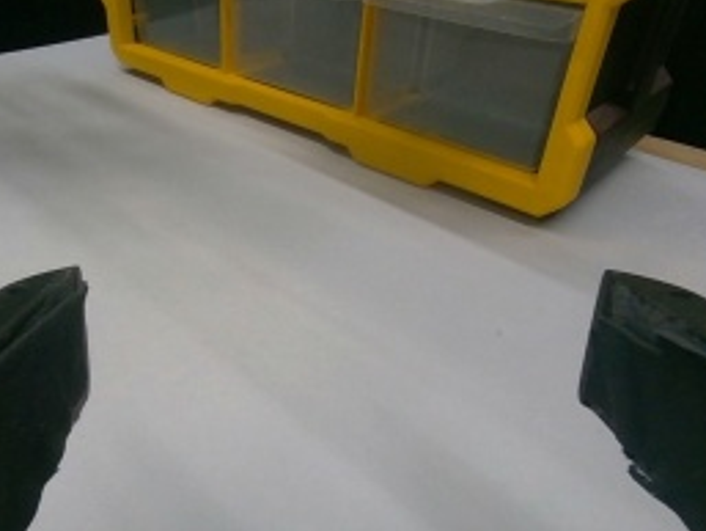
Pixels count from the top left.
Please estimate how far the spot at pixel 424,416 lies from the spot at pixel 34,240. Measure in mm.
203 mm
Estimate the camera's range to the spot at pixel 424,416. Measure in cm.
20.9 cm
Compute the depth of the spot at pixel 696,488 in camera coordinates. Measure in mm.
79 mm
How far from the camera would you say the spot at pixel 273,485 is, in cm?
18.0 cm
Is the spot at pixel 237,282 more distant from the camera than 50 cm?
nope
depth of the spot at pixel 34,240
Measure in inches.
10.9 in
